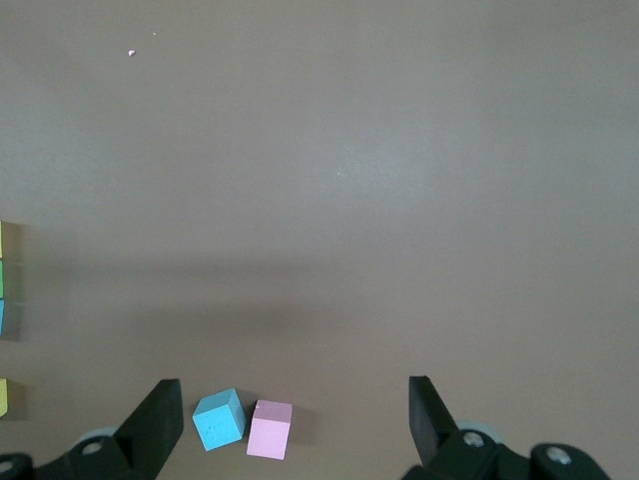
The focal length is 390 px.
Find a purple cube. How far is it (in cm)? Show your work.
Location: (272, 417)
Edge pixels: (251, 426), (288, 432)
Span in the image = sqrt((288 - 251)^2 + (432 - 426)^2) = 37 px
True span: about 5.9 cm
Distance = focal length * true span / span in the image = 390 * 5.9 / 37 = 62.2 cm
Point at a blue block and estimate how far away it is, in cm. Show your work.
Location: (218, 417)
Edge pixels: (195, 427), (243, 411)
Span in the image = sqrt((243 - 195)^2 + (427 - 411)^2) = 51 px
True span: about 7.5 cm
Distance = focal length * true span / span in the image = 390 * 7.5 / 51 = 57.4 cm
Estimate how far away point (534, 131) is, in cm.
61.4
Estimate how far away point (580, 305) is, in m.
0.643
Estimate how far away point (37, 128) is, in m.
0.600
